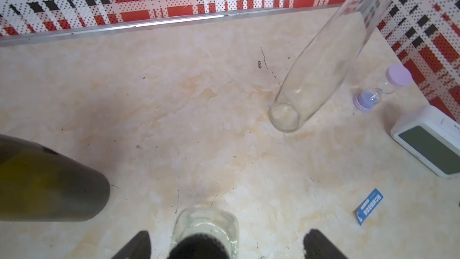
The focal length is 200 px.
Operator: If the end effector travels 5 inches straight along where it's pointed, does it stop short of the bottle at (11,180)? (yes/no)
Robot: No
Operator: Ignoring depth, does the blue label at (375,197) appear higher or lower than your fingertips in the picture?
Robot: Higher
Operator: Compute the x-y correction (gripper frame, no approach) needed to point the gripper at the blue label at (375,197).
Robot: Right: 11.1 inches and down: 7.3 inches
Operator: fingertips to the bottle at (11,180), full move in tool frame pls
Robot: Left: 7.5 inches, down: 1.0 inches and forward: 2.8 inches
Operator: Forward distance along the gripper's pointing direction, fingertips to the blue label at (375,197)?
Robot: 8.5 inches
